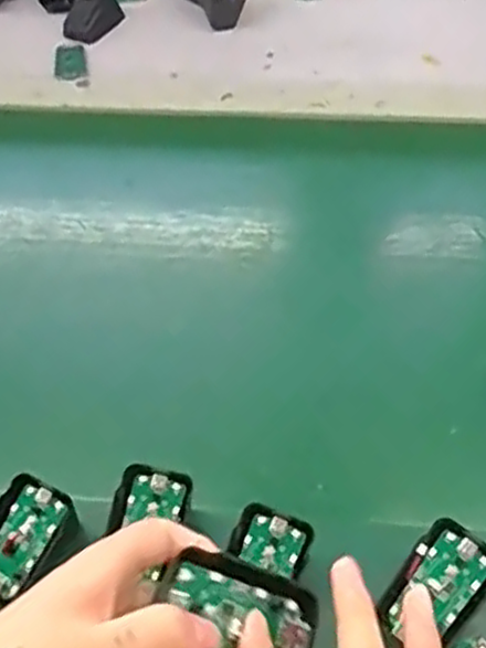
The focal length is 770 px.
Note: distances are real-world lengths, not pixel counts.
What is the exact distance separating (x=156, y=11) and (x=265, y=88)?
200 millimetres

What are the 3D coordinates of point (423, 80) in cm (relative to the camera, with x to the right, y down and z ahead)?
(18.2, -24.5, 76.3)

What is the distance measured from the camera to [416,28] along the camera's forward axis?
0.817m

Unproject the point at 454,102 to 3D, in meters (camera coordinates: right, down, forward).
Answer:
(0.206, -0.216, 0.736)

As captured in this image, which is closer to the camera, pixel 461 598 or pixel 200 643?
pixel 200 643

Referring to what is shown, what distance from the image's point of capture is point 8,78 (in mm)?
789

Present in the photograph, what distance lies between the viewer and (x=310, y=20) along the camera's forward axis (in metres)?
0.847

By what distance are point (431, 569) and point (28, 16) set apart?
2.430 feet

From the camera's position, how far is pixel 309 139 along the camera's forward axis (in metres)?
0.697

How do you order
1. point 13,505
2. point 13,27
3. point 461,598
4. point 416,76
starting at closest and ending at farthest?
point 461,598 < point 13,505 < point 416,76 < point 13,27

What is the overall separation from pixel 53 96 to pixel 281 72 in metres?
0.232

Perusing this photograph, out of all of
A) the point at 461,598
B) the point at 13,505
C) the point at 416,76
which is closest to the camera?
the point at 461,598

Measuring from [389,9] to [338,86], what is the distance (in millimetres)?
163

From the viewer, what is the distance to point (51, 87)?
0.782 meters

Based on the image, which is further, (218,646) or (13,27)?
(13,27)

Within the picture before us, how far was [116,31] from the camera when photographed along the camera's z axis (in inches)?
33.92

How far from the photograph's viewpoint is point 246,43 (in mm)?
826

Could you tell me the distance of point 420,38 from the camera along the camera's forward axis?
804mm

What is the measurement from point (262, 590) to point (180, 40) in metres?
0.667

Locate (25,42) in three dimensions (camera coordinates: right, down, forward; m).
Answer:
(-0.229, -0.298, 0.818)

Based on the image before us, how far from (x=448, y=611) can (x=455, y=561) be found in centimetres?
2.6

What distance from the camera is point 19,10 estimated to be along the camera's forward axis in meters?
0.879

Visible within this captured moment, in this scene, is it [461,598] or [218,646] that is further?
[461,598]
